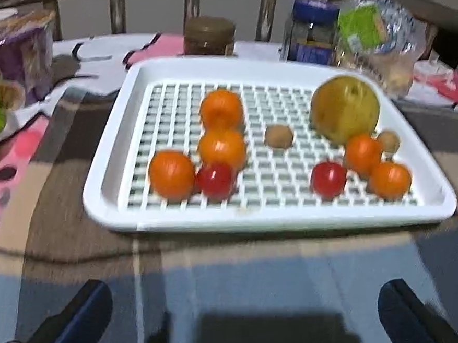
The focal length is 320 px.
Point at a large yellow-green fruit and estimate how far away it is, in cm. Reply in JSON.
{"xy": [343, 106], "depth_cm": 28.4}
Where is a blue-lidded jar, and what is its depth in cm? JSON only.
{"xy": [311, 26], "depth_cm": 37.0}
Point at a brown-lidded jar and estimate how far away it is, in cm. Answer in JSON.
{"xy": [210, 35], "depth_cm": 39.1}
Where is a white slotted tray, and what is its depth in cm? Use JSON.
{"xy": [154, 113], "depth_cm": 32.8}
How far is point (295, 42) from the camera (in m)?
0.39
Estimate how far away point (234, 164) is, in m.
0.26
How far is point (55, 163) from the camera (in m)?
0.27
